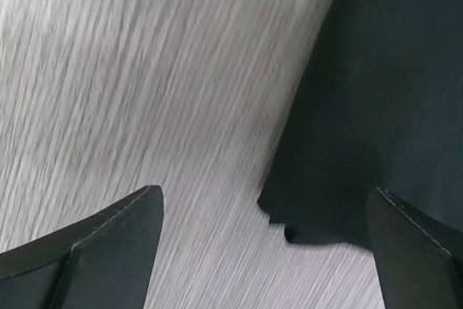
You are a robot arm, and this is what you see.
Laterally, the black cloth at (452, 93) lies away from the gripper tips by 9 cm to the right.
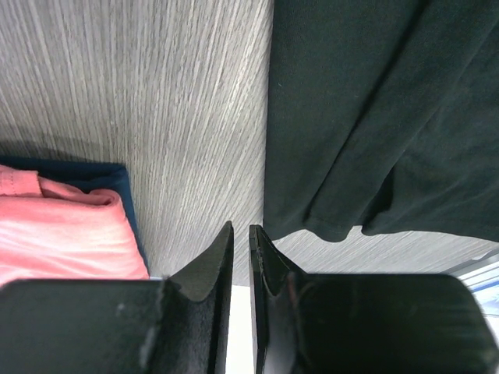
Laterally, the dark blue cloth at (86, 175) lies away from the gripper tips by 11 cm to the left.
